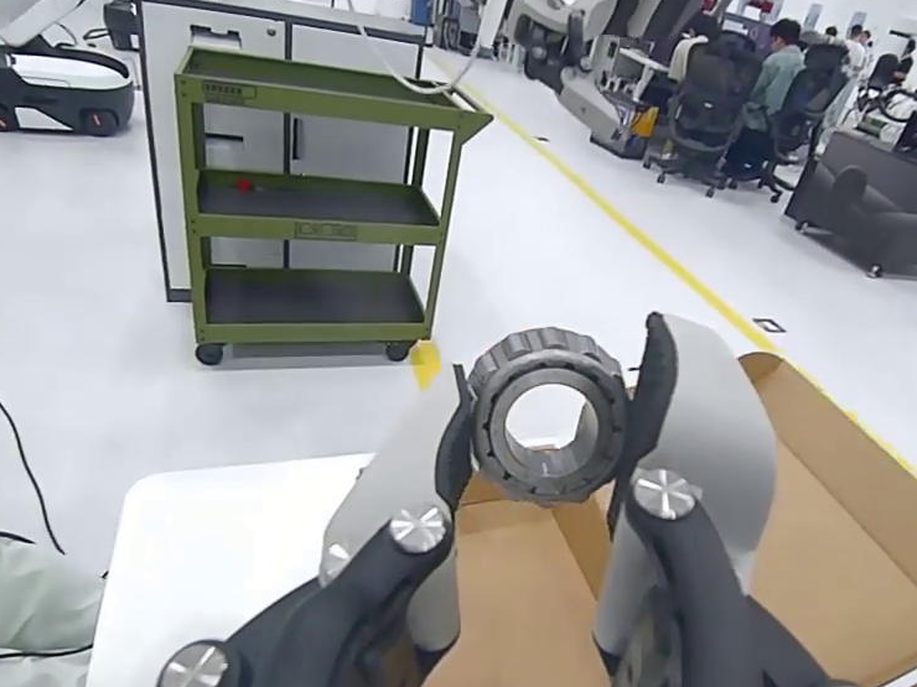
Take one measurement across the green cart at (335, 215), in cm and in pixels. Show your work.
Physical size ≈ 69.2 cm
Opposite edges: (332, 67), (339, 342)
Size in the image = √((339 - 332)² + (342 - 67)²) = 275 px
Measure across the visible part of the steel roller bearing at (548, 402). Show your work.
Physical size ≈ 3.7 cm
Opposite edges: (545, 328), (554, 503)
Size in the image = √((554 - 545)² + (503 - 328)²) = 175 px
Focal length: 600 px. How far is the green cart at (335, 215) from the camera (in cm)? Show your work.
Distance from the camera = focal length · physical size / size in the image = 600 · 69.2 / 275 = 151.0 cm
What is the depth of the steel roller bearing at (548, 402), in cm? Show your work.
Distance from the camera = focal length · physical size / size in the image = 600 · 3.7 / 175 = 12.7 cm
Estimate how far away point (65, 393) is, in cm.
141.0
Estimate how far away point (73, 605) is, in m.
0.659
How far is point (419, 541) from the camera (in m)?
0.084
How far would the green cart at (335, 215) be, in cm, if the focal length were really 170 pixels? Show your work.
Distance from the camera = focal length · physical size / size in the image = 170 · 69.2 / 275 = 42.8 cm
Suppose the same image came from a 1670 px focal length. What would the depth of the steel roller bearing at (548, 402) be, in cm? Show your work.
Distance from the camera = focal length · physical size / size in the image = 1670 · 3.7 / 175 = 35.3 cm
